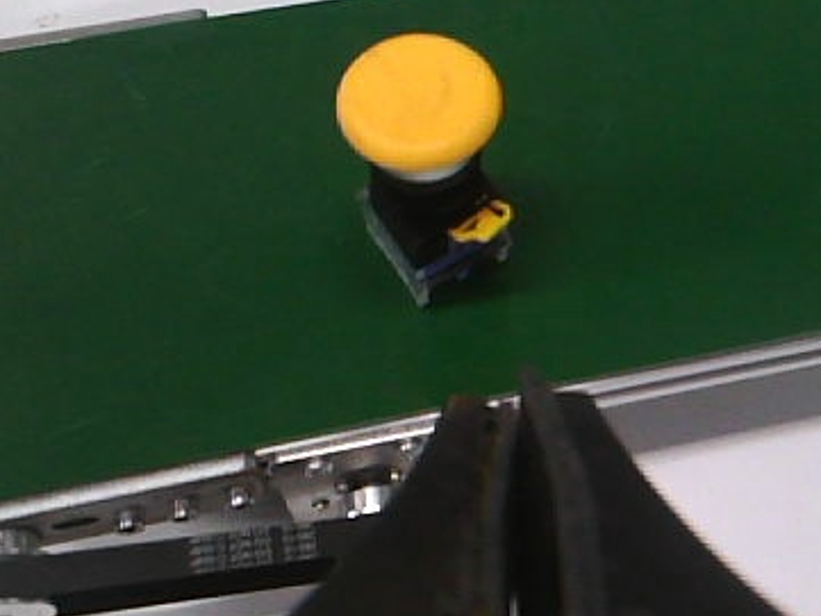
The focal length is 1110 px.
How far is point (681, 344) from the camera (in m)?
0.306
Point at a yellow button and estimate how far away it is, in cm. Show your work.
Pixel: (421, 103)
Edges: (337, 103), (501, 103)
Apparent size = 501 − 337 = 164 px
Actual size ≈ 3.8 cm
Depth = focal length × actual size / apparent size = 1110 × 3.8 / 164 = 25.7 cm
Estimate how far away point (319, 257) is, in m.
0.320
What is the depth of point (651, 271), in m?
0.318
